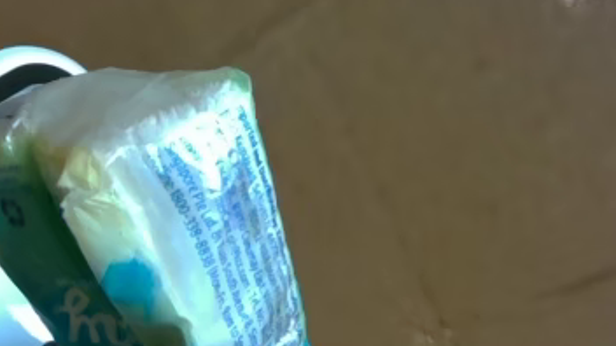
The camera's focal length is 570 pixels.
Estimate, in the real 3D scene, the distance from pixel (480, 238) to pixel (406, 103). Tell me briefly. Straight-line distance, pixel (480, 238) to pixel (406, 103): 6.3cm.
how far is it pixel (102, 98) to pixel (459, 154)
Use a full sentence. The actual distance between pixel (102, 98) and pixel (459, 154) is close to 16.3cm.
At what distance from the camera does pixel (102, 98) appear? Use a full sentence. In camera coordinates, pixel (102, 98) has a depth of 7.5cm.
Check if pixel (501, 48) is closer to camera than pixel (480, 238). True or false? True
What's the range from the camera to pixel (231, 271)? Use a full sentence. In this image, the depth of pixel (231, 271) is roughly 7.7cm.
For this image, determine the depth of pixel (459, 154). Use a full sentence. The z-distance from the camera to pixel (459, 154) is 21.6cm.
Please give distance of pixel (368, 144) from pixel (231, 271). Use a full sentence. In the real scene, pixel (368, 144) and pixel (231, 271) are separated by 15.0cm, point to point.
